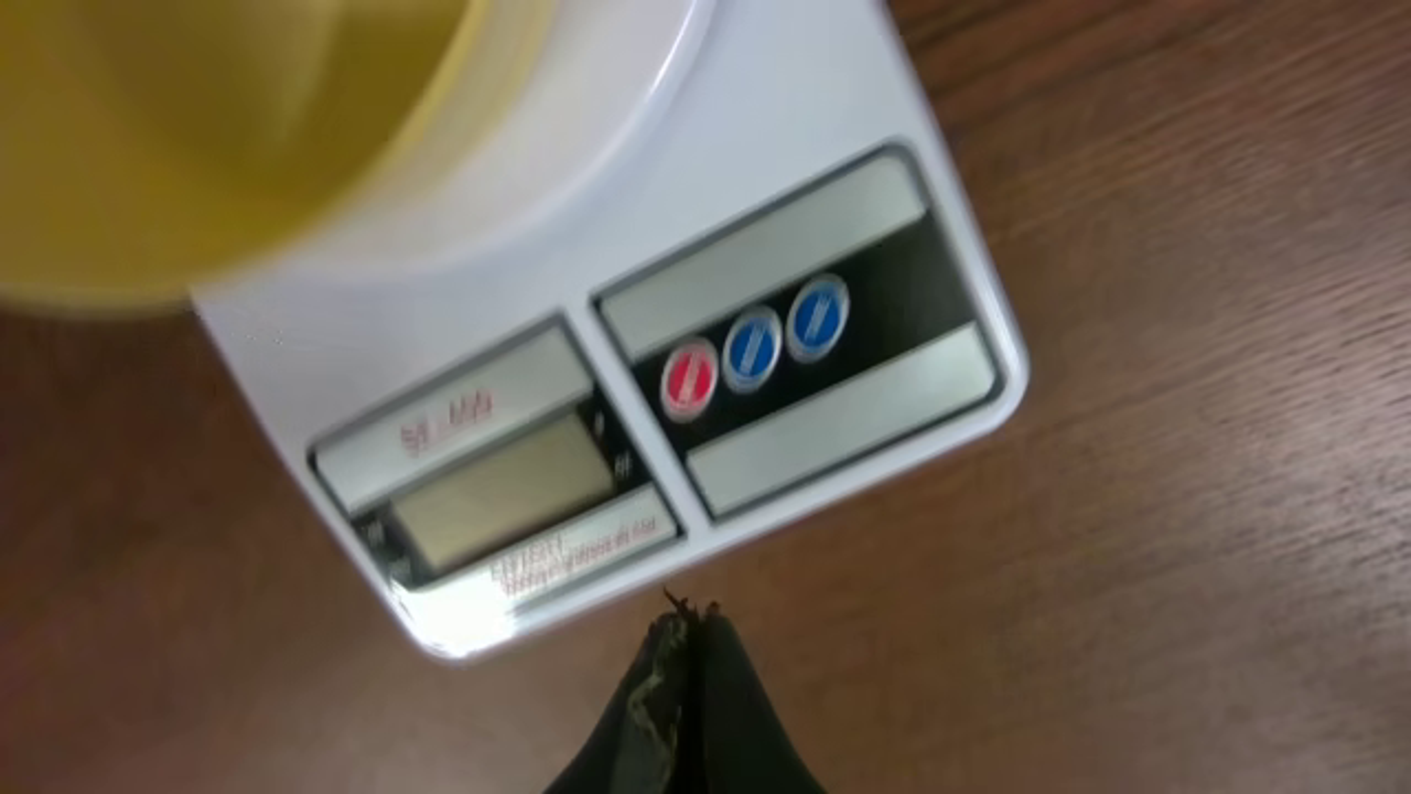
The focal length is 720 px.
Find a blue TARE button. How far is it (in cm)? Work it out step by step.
Location: (821, 305)
Endpoints: (801, 360), (834, 276)
Size in pixels = √((834 - 801)² + (360 - 276)²) = 90 px
Actual size ≈ 1.8 cm
Distance from the camera = focal length · actual size / size in pixels = 720 · 1.8 / 90 = 14.4 cm
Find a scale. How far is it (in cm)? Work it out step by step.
Location: (633, 345)
Endpoints: (274, 445), (940, 141)
Size in pixels = √((940 - 274)² + (445 - 141)²) = 732 px
Actual size ≈ 15.3 cm
Distance from the camera = focal length · actual size / size in pixels = 720 · 15.3 / 732 = 15.0 cm
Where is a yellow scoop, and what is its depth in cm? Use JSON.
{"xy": [203, 113], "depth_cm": 12.6}
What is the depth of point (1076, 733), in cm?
17.4
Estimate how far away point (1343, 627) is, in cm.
16.2
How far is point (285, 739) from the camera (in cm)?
19.9
